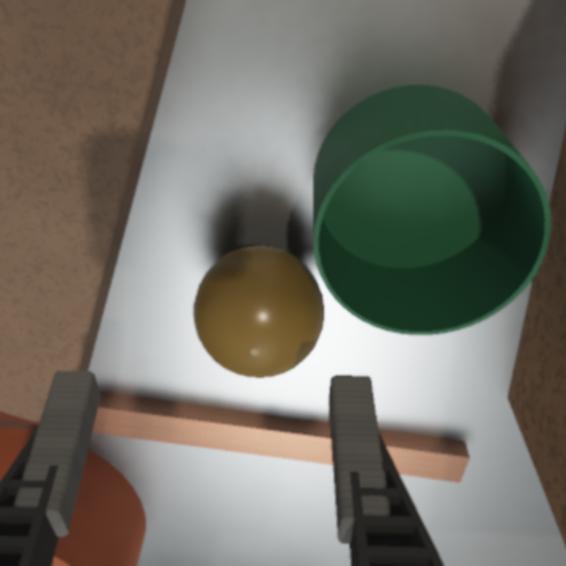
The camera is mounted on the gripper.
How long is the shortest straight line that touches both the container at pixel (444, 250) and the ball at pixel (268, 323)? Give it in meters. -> 0.007
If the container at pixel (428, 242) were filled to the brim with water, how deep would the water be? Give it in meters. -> 0.033
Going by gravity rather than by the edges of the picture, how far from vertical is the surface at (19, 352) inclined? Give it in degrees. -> 90
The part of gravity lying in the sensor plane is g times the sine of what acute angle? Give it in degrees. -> 31
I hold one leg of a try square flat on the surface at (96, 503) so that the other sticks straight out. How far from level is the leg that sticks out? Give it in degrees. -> 0
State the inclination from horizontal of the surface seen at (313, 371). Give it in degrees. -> 0
